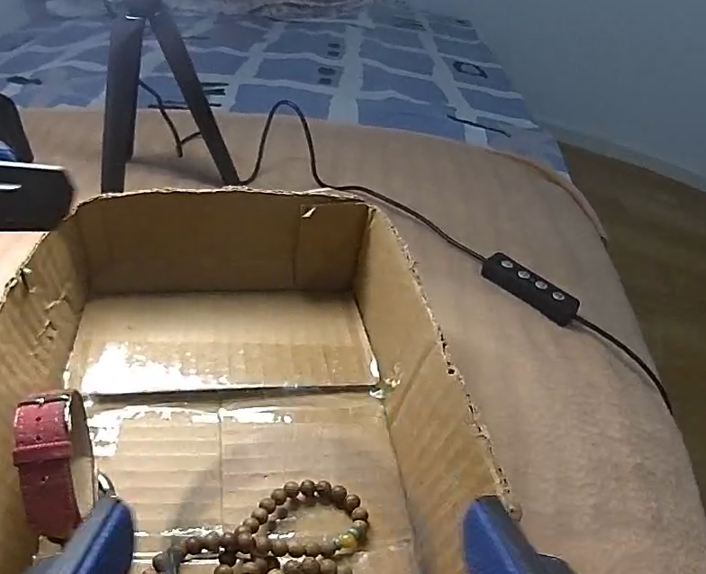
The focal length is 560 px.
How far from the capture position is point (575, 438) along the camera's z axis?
0.268 m

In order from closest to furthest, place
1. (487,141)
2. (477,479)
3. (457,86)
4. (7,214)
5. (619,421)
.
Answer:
1. (7,214)
2. (477,479)
3. (619,421)
4. (487,141)
5. (457,86)

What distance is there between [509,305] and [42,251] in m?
0.272

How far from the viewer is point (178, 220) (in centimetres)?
28.0

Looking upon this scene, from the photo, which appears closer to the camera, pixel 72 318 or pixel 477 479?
pixel 477 479

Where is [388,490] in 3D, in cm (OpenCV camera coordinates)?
(1.6, 8.5, 22.2)

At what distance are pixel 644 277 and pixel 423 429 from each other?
3.466ft

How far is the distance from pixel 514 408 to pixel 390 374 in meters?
0.075

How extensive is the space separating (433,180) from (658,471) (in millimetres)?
300

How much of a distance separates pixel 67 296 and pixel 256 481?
0.137m

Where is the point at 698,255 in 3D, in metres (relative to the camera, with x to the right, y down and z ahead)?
(0.888, -0.107, 1.228)

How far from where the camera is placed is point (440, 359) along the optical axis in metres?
0.212

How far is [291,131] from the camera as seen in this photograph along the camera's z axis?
1.681 ft

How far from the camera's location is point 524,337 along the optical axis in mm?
325

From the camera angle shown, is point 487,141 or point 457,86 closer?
point 487,141

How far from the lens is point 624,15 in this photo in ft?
4.397

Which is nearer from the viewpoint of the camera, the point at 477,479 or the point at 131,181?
the point at 477,479

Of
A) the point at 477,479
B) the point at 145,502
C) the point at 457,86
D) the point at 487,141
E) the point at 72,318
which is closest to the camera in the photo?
the point at 477,479

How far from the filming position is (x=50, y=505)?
0.149m

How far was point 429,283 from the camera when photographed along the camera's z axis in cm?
35.2

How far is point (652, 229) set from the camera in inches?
50.40

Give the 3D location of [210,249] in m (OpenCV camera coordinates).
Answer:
(-0.077, -0.021, 0.293)

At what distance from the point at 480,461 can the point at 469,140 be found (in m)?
0.482
